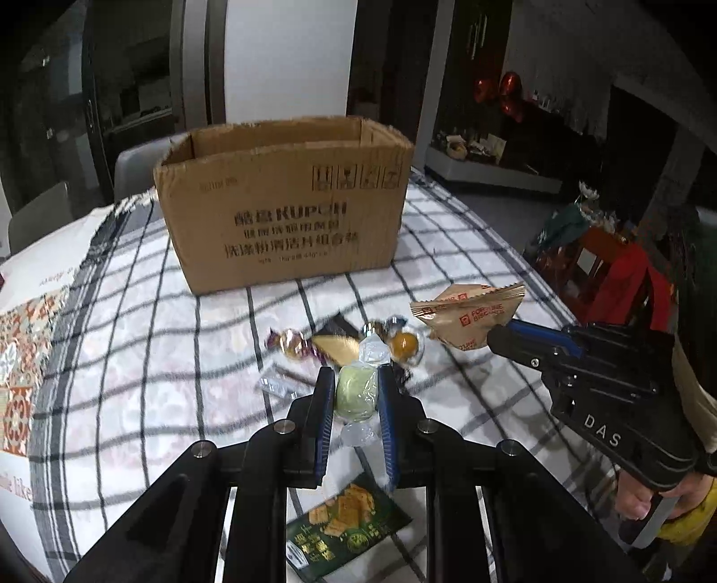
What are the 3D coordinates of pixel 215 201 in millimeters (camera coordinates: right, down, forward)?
(-117, -87, 199)

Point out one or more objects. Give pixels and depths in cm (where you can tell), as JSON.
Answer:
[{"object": "purple-wrapped sweet", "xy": [289, 343], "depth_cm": 22.8}, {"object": "clear-wrapped stick", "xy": [282, 381]}, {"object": "pale green sweet", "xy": [356, 395], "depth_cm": 11.6}, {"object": "open cardboard box", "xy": [287, 202], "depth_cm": 22.2}, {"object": "dark green cracker packet", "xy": [345, 528], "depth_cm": 13.6}, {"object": "orange sweet", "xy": [405, 343], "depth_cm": 24.2}]

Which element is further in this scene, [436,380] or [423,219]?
[423,219]

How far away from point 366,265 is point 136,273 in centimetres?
31.5

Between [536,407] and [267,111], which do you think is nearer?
[536,407]

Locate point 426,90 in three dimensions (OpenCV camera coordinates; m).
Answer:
(0.677, -2.031, 1.969)

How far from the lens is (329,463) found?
17.7cm

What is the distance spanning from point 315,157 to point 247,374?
7.48 inches

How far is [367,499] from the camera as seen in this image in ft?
0.50

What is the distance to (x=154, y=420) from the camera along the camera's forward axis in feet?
0.57

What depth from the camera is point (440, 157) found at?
2.06 m

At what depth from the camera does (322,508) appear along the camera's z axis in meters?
0.14

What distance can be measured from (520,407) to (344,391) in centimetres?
19.8

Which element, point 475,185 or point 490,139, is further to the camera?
point 475,185

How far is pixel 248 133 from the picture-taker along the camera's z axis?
0.27 metres

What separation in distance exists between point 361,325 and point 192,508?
0.23 m

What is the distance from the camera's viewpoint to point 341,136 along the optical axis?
314 millimetres

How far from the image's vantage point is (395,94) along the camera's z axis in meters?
2.44
